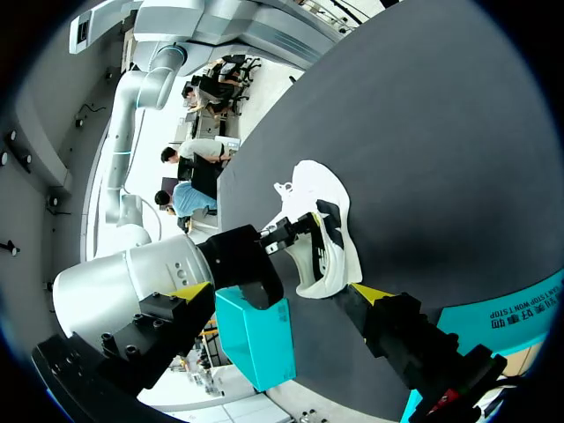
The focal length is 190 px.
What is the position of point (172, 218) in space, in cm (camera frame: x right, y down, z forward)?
(-183.3, 3.7, 278.2)

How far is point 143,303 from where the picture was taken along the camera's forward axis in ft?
0.198

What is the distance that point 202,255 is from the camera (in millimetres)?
188

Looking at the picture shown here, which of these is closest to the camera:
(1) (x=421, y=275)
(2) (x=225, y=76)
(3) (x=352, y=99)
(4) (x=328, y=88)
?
(1) (x=421, y=275)

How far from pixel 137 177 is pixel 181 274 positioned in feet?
11.562

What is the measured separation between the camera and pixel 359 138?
1.067 feet

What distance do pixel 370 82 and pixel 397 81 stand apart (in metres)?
0.065

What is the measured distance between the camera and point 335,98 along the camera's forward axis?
371 mm

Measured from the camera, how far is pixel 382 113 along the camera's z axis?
276 millimetres

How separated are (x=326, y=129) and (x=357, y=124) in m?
0.088

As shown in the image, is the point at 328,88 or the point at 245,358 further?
the point at 245,358

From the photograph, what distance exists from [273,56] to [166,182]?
284.0 centimetres

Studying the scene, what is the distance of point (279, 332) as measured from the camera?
46.2cm

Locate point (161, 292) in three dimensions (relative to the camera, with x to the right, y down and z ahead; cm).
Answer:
(-10.9, 7.0, 13.5)

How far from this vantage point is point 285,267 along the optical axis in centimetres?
51.7

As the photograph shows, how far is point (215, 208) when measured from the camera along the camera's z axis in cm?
210.0

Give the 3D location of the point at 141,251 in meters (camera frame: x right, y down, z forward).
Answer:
(-0.141, 0.036, 0.148)

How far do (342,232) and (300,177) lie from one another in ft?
0.488

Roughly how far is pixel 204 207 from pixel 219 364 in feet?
9.524

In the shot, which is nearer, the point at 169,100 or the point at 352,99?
the point at 352,99

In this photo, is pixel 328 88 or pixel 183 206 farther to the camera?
pixel 183 206

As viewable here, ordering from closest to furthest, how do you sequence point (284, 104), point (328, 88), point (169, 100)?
1. point (328, 88)
2. point (284, 104)
3. point (169, 100)

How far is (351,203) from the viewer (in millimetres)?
347
